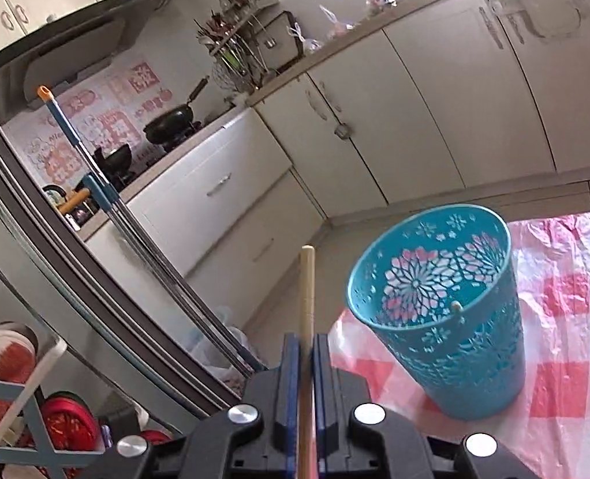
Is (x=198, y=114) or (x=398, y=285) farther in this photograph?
(x=198, y=114)

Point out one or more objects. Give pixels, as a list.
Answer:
- wooden chopstick (304, 391)
- turquoise perforated holder (445, 316)

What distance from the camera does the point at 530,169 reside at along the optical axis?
102.4 centimetres

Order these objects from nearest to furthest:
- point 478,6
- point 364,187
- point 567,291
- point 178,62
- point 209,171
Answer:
point 567,291
point 478,6
point 209,171
point 364,187
point 178,62

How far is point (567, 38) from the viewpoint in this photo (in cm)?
65.7

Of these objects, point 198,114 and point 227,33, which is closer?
point 227,33

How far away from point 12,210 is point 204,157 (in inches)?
37.70

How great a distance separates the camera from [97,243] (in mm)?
1064

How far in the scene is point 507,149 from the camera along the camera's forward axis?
1.032 metres

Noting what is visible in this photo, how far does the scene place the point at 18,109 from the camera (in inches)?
50.93

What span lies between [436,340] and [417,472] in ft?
0.519

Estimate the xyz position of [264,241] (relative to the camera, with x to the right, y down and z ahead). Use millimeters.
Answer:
(-130, 7, 1525)

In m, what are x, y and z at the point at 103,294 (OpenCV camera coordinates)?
(-0.299, 0.082, 0.492)

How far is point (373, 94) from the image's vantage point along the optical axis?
1194mm

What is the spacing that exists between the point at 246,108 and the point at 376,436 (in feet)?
5.213

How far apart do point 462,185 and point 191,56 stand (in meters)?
1.749

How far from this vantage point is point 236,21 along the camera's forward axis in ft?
5.578

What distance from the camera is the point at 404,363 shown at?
0.244 m
